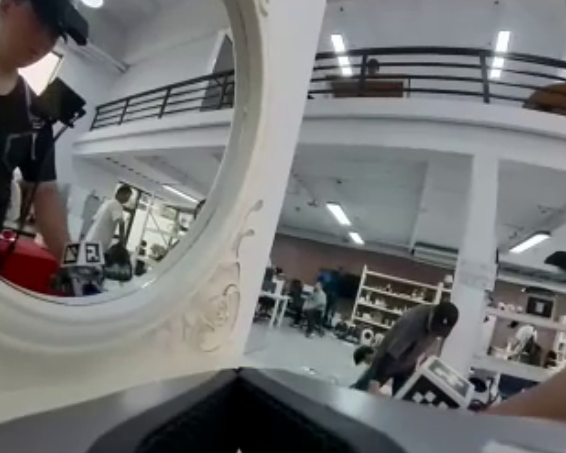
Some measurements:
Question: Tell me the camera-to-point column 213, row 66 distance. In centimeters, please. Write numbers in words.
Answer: Three hundred seventy-three centimetres.

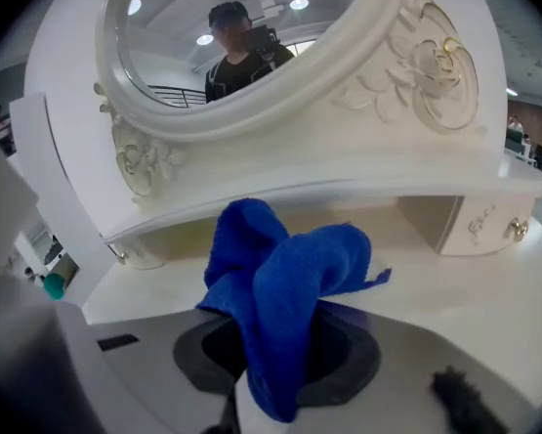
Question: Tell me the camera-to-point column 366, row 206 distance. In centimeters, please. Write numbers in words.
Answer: Eighteen centimetres.

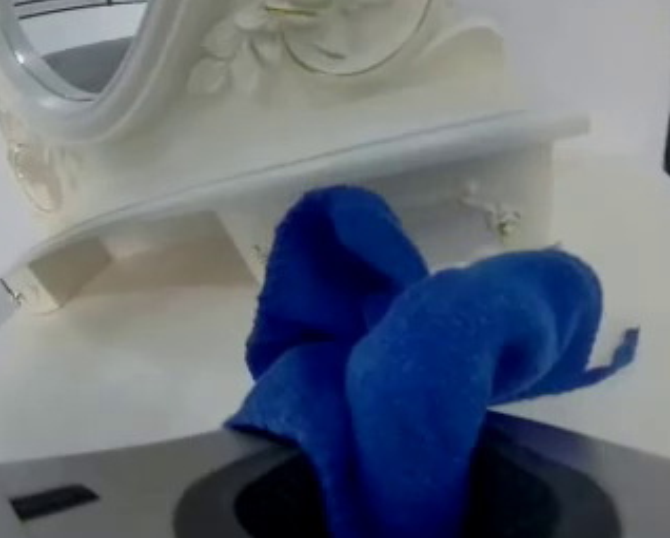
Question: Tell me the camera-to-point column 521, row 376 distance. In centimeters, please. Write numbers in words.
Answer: Eight centimetres.

